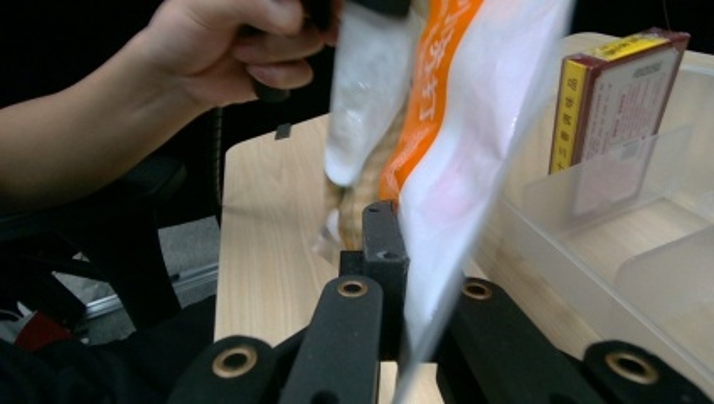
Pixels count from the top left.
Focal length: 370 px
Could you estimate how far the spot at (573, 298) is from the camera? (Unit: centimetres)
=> 21.2 cm
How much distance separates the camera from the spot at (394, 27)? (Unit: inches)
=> 5.3 in
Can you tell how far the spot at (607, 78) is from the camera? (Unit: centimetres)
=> 19.8 cm
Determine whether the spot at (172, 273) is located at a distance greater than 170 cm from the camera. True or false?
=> false
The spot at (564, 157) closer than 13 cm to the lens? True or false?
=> false
